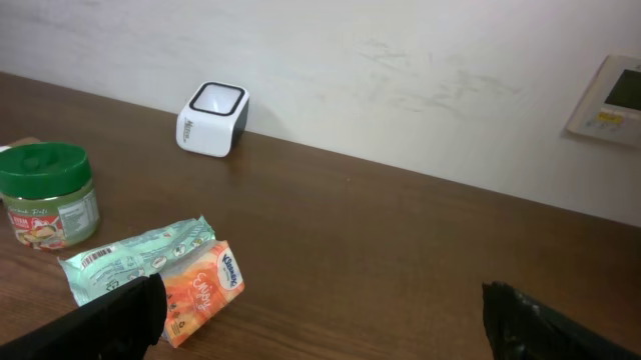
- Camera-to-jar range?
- 27.7 cm
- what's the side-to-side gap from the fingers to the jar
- left: 23.3 cm
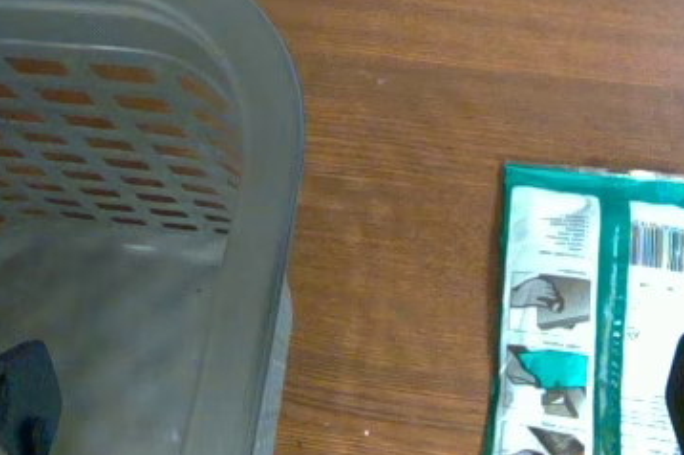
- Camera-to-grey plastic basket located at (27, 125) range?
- 28.8 cm
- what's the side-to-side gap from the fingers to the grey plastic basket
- left: 15.9 cm
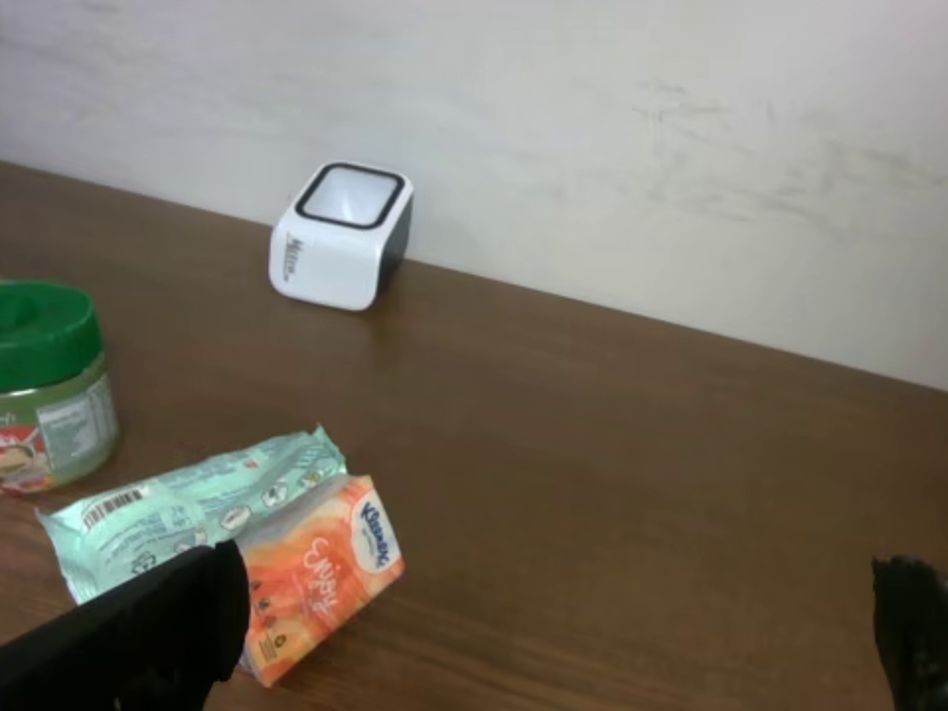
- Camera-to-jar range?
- 27.6 cm
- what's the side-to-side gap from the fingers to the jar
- left: 23.3 cm
